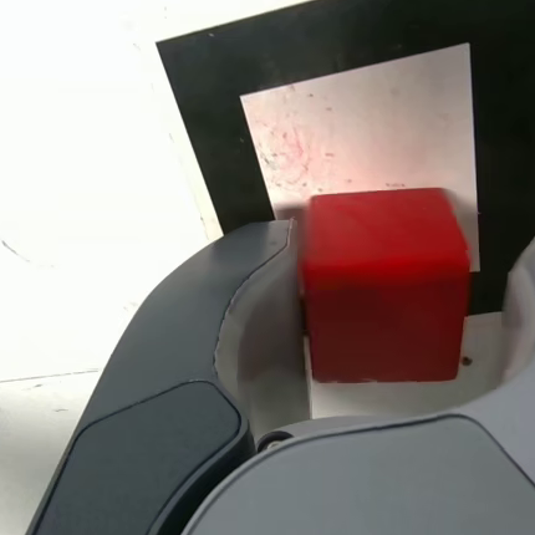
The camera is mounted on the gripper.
Prompt: the depth at the red cube?
Response: about 11.5 cm

Prompt: Would the red cube go between two walls 2 cm apart?
Response: no

Prompt: The red cube, length end to end?
Response: about 5.4 cm

